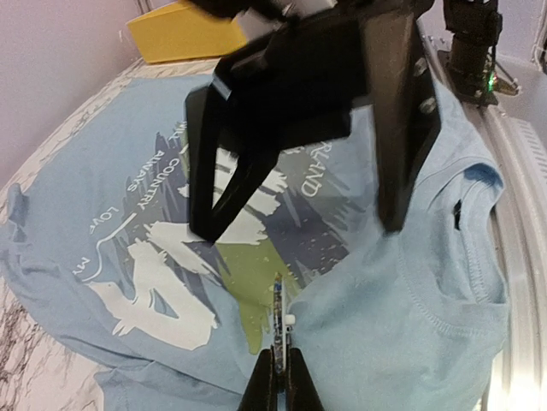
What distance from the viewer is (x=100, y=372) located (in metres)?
0.164

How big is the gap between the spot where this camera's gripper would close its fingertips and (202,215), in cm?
7.2

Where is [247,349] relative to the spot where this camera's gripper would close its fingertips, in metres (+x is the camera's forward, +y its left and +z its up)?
(0.072, 0.021, -0.033)

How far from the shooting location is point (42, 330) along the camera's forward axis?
18.9 centimetres

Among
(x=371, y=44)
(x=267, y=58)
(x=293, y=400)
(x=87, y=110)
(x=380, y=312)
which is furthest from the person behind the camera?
(x=87, y=110)

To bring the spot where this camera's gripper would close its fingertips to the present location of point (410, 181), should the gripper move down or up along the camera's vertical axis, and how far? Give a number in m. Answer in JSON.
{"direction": "up", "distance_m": 0.064}

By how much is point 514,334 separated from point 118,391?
28.1cm

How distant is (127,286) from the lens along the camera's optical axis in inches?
8.15

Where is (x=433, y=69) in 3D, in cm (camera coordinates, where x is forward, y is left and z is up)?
(39.2, -25.7, 23.5)

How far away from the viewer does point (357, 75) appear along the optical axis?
0.123 metres

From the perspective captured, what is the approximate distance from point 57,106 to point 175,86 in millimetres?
311

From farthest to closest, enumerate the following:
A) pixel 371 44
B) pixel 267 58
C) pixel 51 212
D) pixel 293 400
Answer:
pixel 51 212
pixel 267 58
pixel 371 44
pixel 293 400

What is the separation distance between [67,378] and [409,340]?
256 millimetres

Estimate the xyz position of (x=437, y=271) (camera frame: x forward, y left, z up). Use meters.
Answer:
(0.177, -0.110, -0.042)

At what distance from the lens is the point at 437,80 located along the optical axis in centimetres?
34.9

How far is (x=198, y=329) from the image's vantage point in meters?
0.176

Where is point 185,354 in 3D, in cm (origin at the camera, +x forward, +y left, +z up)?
(16.5, 6.0, -9.3)

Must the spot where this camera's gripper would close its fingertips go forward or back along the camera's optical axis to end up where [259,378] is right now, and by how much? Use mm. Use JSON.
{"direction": "back", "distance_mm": 22}

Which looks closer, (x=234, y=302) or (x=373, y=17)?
(x=373, y=17)

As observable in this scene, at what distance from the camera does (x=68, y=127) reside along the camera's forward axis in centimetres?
45.1

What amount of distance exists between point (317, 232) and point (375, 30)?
0.154 meters

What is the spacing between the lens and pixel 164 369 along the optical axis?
16.1 cm

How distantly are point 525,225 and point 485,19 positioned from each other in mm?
277

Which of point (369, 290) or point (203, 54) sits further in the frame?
point (203, 54)

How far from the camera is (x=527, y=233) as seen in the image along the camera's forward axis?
0.190m

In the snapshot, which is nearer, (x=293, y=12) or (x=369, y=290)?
(x=293, y=12)
